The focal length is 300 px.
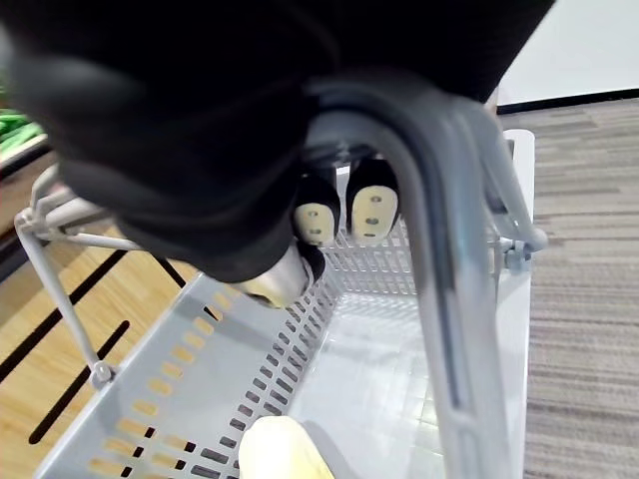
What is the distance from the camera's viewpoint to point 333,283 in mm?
407

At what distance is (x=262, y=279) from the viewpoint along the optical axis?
3.62 inches

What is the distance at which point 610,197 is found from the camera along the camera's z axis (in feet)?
2.951

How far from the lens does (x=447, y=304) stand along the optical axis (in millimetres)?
62

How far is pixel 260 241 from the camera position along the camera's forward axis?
0.253ft

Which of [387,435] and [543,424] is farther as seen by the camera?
[543,424]

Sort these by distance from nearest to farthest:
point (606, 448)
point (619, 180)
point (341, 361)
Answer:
point (341, 361) < point (606, 448) < point (619, 180)

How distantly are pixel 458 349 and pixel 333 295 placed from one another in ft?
1.169

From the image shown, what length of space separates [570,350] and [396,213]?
0.772 metres

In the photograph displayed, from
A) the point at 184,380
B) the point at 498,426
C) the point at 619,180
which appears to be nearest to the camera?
the point at 498,426

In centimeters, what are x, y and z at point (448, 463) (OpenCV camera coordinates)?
(3.5, 5.4, 7.6)

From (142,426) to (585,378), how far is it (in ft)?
2.502

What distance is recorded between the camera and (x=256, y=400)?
12.77 inches

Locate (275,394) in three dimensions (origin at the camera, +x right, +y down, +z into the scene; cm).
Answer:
(-4.3, 16.6, 34.5)

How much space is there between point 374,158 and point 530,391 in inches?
28.48

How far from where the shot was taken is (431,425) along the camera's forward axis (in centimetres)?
27.2

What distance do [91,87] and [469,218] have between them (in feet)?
0.214

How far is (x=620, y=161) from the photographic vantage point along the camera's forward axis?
98.9 cm

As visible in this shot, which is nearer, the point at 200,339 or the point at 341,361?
the point at 200,339

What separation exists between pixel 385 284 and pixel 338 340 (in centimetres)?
9.6

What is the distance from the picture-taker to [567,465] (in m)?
0.494

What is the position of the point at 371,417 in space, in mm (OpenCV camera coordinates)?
(61, 172, 308)

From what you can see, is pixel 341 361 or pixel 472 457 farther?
pixel 341 361
